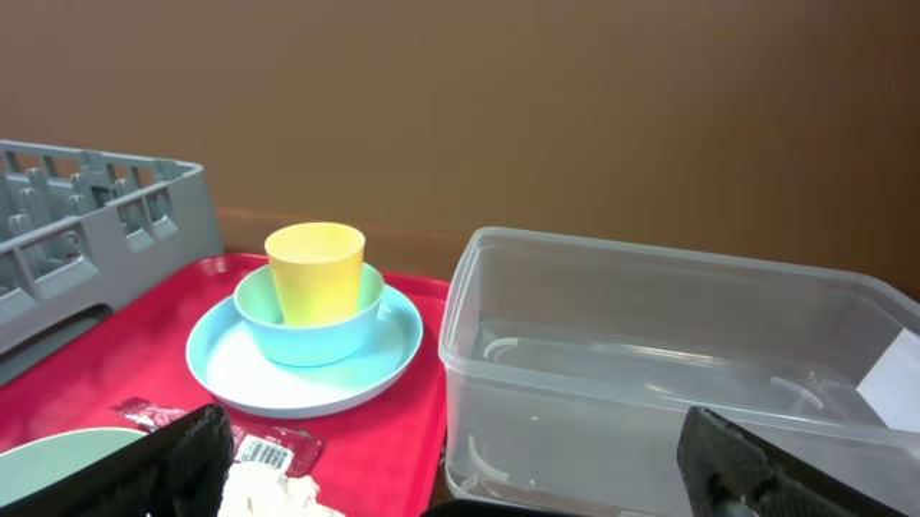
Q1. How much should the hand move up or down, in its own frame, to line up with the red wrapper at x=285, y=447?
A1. down 16.0 centimetres

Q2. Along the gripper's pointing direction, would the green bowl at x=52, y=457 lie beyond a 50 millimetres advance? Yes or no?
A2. yes

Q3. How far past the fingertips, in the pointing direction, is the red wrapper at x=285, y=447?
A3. 14.5 centimetres

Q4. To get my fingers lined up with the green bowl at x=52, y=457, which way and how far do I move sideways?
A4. left 20.8 centimetres

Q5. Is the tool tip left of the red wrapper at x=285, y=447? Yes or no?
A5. no

